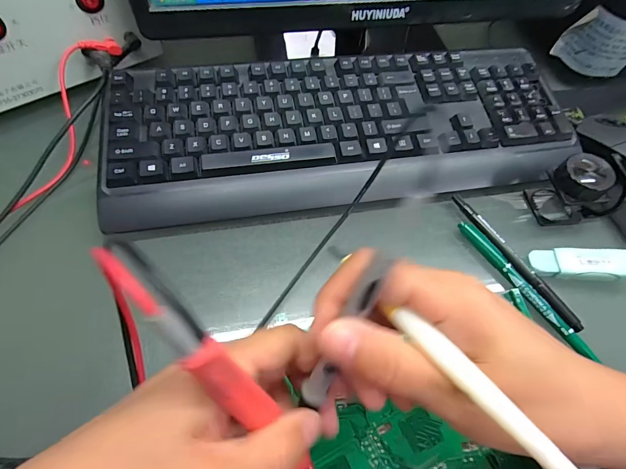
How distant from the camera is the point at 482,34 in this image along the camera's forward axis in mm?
465

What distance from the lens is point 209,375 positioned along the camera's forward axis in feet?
0.392

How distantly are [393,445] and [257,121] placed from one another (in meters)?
0.266

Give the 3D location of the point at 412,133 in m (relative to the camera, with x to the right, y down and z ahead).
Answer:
(0.091, -0.093, 0.319)

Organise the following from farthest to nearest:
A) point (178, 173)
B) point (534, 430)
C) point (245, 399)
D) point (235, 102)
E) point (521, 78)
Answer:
point (521, 78)
point (235, 102)
point (178, 173)
point (245, 399)
point (534, 430)

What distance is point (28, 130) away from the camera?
35.4 centimetres

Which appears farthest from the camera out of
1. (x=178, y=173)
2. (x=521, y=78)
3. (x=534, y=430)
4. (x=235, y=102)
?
(x=521, y=78)

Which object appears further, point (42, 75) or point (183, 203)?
point (42, 75)

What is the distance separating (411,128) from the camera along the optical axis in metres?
0.322

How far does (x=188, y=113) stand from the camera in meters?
0.305

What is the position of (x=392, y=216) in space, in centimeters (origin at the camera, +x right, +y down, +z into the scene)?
(7.0, -1.6, 30.7)

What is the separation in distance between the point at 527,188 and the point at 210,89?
310 millimetres

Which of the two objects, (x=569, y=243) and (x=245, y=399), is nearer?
(x=245, y=399)

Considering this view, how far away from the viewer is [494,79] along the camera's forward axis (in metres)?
0.355

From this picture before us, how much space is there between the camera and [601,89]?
417 mm

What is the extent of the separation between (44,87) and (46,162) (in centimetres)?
9.1

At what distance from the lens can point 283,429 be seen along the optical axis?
0.467 feet

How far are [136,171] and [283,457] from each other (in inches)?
9.27

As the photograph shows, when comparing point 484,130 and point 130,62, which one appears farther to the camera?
point 130,62

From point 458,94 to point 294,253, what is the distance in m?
0.229

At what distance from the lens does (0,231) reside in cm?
27.4

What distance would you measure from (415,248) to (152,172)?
8.85 inches

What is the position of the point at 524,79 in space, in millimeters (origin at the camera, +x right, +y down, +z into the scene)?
(219, -161, 360)
